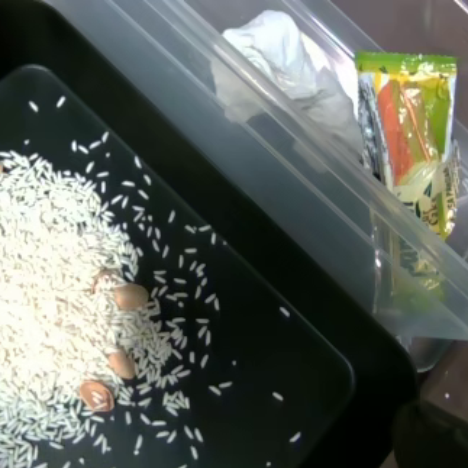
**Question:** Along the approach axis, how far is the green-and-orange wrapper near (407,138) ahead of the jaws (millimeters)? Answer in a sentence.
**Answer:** Along where the gripper points, the separation between its tips and the green-and-orange wrapper near (407,138) is 180 mm.

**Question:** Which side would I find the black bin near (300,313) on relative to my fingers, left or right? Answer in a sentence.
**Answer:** Aligning the TCP with the black bin near (300,313) requires a shift to the right.

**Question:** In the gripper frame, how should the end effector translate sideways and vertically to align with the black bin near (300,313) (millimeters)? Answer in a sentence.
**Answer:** The sideways and vertical offset from the gripper's axis to the black bin near (300,313) is 60 mm to the right and 62 mm down.

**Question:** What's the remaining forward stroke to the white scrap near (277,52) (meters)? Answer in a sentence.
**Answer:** Along the tool axis, the white scrap near (277,52) sits beyond the tool tip by 0.182 m.

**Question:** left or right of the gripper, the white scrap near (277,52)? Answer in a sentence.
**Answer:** To bring the tool in line with the white scrap near (277,52), nudge it right.

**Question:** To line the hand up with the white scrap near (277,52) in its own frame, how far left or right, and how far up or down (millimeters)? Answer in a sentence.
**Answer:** In the tool frame, pointing the fingers straight at the white scrap near (277,52) calls for a shift of 45 mm to the right and 63 mm up.

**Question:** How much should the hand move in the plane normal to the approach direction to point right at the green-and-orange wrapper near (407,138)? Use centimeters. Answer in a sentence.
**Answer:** The sideways and vertical offset from the gripper's axis to the green-and-orange wrapper near (407,138) is 11.7 cm to the right and 2.2 cm up.

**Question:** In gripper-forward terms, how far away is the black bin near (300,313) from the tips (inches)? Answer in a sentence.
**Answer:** The axial distance from the jaws to the black bin near (300,313) is 5.6 in.

